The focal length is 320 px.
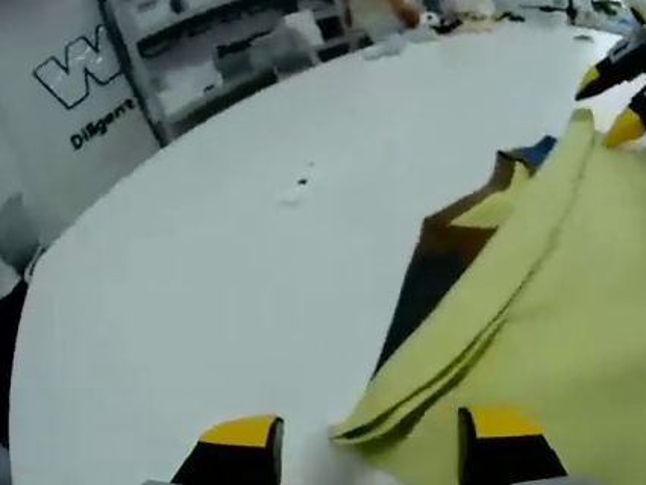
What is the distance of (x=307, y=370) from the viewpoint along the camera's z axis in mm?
165

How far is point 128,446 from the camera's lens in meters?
0.156

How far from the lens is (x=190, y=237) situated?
0.320 meters

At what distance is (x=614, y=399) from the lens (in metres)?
0.087

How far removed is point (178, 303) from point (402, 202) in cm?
20.0

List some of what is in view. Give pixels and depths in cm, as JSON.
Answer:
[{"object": "yellow garment", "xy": [595, 267], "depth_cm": 14.0}, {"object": "white table", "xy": [200, 284], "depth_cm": 25.4}]

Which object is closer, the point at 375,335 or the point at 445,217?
the point at 375,335

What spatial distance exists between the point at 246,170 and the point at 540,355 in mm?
372

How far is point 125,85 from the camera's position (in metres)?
1.780

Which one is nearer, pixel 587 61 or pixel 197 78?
pixel 587 61

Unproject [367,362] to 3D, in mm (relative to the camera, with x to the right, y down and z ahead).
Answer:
(22, 62, 157)

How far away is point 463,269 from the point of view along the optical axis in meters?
0.174

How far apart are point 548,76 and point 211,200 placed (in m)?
0.577

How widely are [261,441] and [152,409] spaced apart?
0.143m

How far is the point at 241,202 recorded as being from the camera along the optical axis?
33.6 centimetres

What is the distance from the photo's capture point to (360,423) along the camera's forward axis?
12.2 cm

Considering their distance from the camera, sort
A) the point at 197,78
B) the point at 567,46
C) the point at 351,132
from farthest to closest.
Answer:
the point at 197,78 > the point at 567,46 > the point at 351,132

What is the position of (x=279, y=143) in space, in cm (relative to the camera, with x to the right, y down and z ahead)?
(-6.2, -13.9, 43.6)
